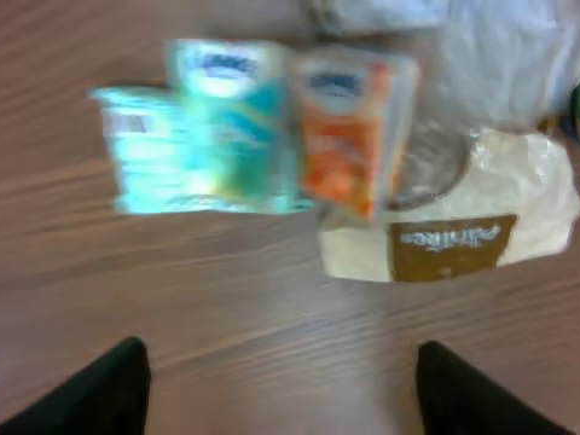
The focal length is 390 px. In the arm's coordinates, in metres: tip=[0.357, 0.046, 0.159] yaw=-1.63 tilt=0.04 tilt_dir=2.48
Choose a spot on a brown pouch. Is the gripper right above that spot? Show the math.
Brown pouch: at (498, 222)
Going straight down, the gripper lands at: (298, 177)
Error right in the picture ≈ 0.105 m
Error up in the picture ≈ -0.020 m
Picture right, in the arm's axes = (cos(yaw), sin(yaw)) = (cos(-1.63), sin(-1.63)) = (-0.059, -0.998)
Picture up, in the arm's axes = (-sin(yaw), cos(yaw)) = (0.998, -0.059)
Move = error right * picture right + error up * picture up = 0.105 * (-0.059, -0.998) + (-0.020) * (0.998, -0.059) = (-0.026, -0.104) m
New position = tip + move = (0.357, 0.046) + (-0.026, -0.104) = (0.331, -0.058) m
Distance to move = sqrt((-0.026)^2 + (-0.104)^2) = 0.107 m
Lined up (within 0.02 m)? 0.107 >= 0.02, so no
